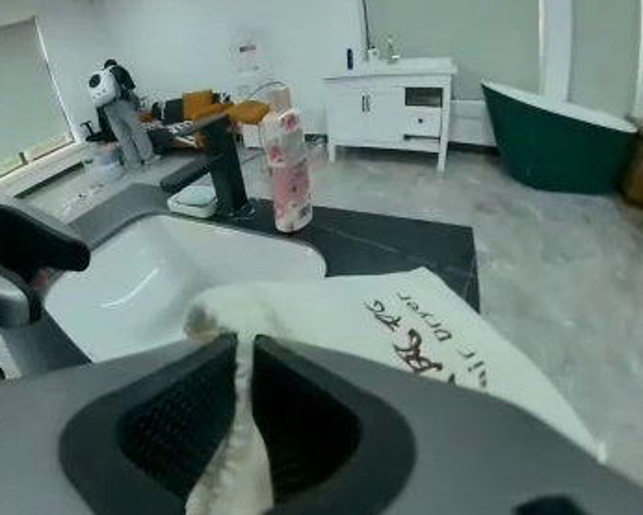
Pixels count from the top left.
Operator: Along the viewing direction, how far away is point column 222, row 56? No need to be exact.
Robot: 2.5 m
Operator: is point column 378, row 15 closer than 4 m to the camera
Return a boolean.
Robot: true
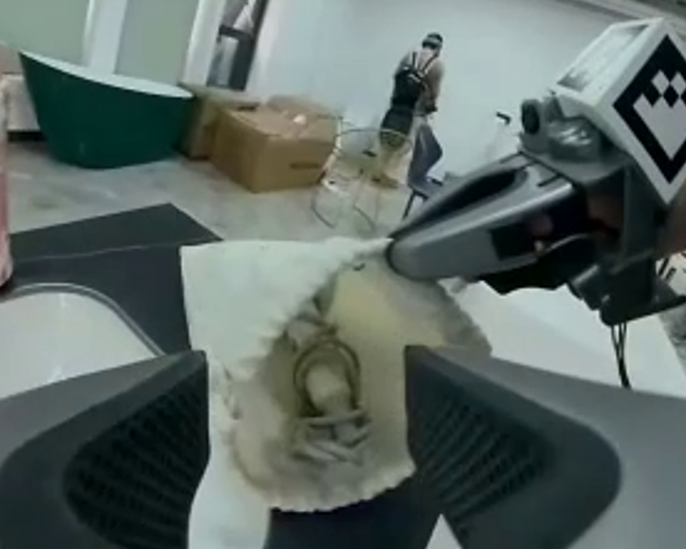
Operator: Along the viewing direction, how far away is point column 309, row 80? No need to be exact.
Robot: 4.0 m
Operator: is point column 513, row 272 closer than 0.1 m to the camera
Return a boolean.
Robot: false
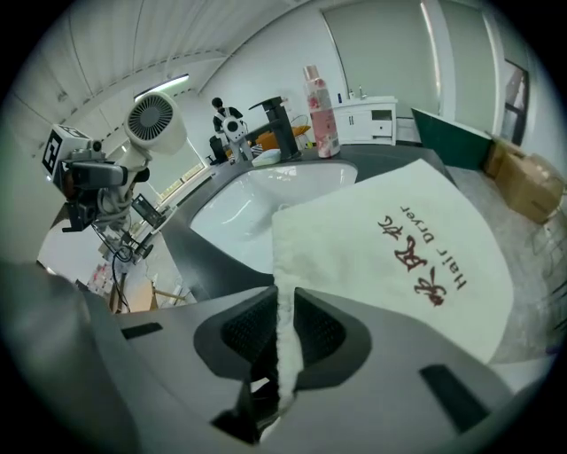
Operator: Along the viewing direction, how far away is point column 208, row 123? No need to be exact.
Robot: 3.4 m
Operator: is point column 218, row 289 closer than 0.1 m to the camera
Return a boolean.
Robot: false
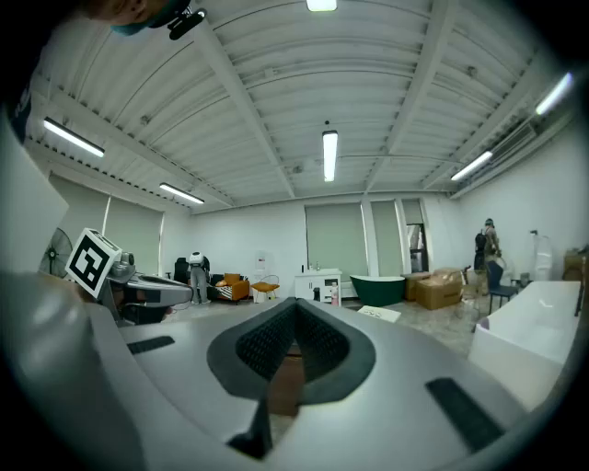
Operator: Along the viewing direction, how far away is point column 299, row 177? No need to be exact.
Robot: 2.9 m
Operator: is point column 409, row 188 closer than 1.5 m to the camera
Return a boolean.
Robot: false
